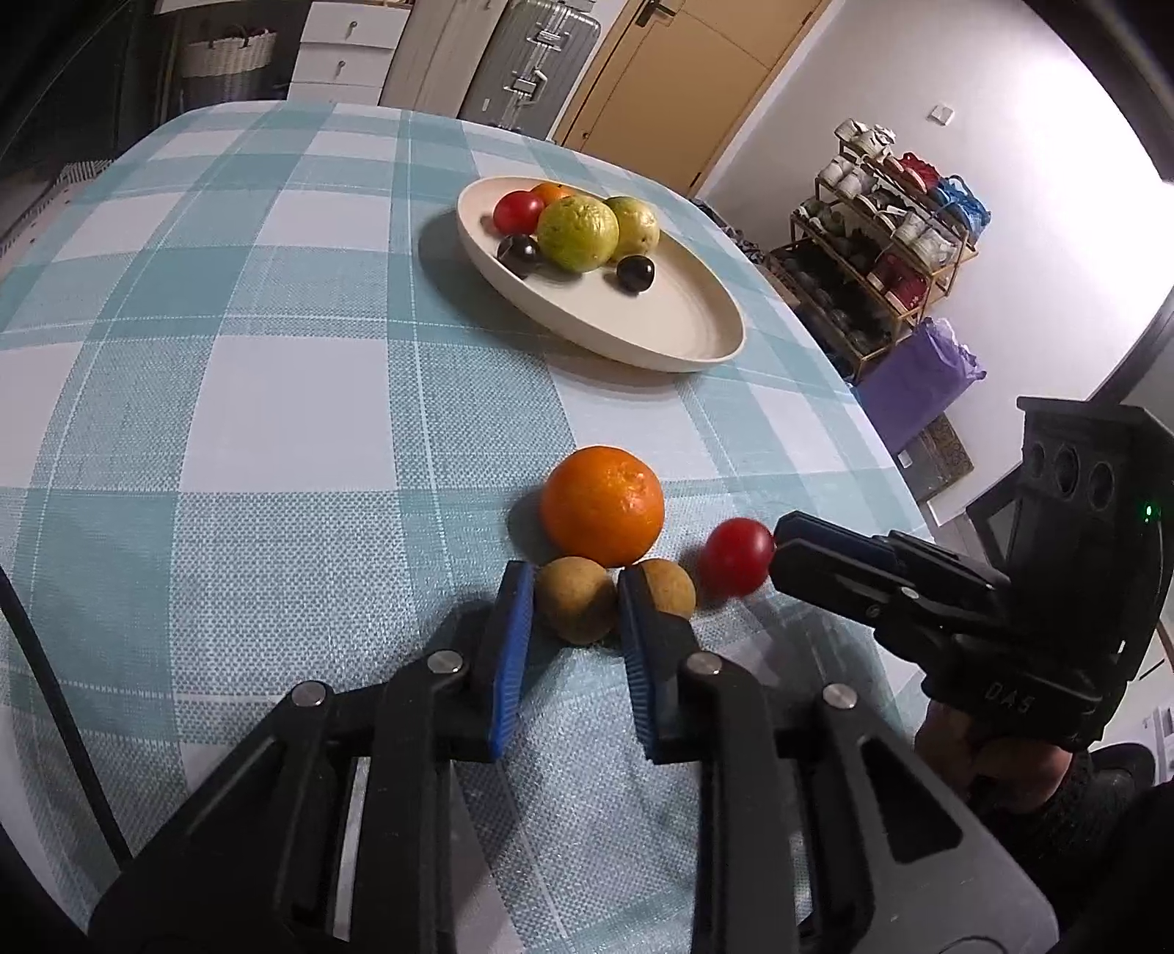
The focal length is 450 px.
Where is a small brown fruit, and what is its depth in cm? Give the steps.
Location: (572, 588)
Edge pixels: (549, 622), (608, 573)
Size in pixels = √((608 - 549)² + (622 - 573)²) = 77 px
Physical size ≈ 2.2 cm
Depth = focal length · physical size / size in pixels = 450 · 2.2 / 77 = 12.9 cm
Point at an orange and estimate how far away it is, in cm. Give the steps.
Location: (601, 508)
Edge pixels: (544, 485), (662, 524)
Size in pixels = √((662 - 544)² + (524 - 485)²) = 124 px
Physical size ≈ 4.0 cm
Depth = focal length · physical size / size in pixels = 450 · 4.0 / 124 = 14.5 cm
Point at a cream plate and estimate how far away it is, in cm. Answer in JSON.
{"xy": [687, 323], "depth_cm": 29.2}
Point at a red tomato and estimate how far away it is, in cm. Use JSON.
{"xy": [739, 548], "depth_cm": 15.3}
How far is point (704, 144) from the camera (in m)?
1.997
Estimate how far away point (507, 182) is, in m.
0.268
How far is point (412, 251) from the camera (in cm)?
21.8
